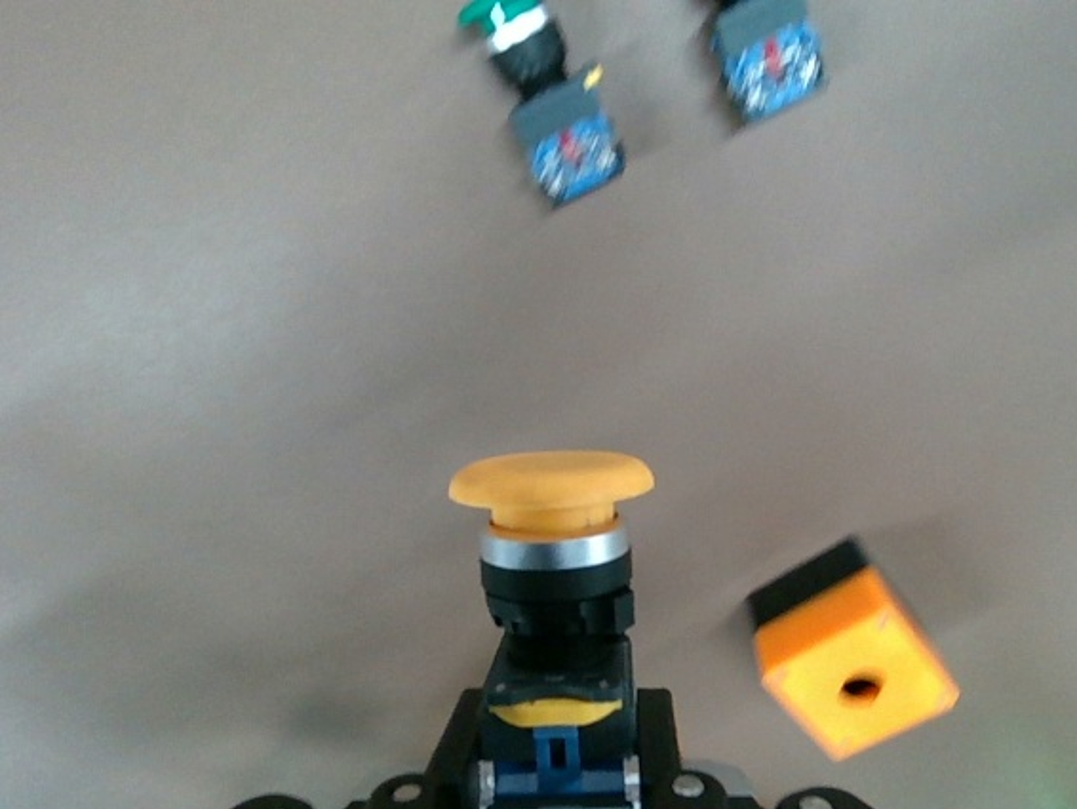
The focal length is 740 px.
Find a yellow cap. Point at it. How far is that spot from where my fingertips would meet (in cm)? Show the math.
Where the fingertips would meet: pixel (564, 728), depth ~ 16.4 cm
Yellow cap: pixel (547, 493), depth ~ 13.6 cm
Ahead = object depth - fingertip depth = 13.6 - 16.4 = -2.8 cm
Right of the fingertips ~ -0.1 cm
Down from the fingertips ~ -5.3 cm
Straight-line distance = sqrt(ahead**2 + right**2 + down**2) = sqrt((-2.8)**2 + (-0.1)**2 + (-5.3)**2) = 6.0 cm
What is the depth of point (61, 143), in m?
0.312
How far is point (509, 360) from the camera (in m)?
0.359
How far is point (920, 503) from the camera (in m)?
0.395
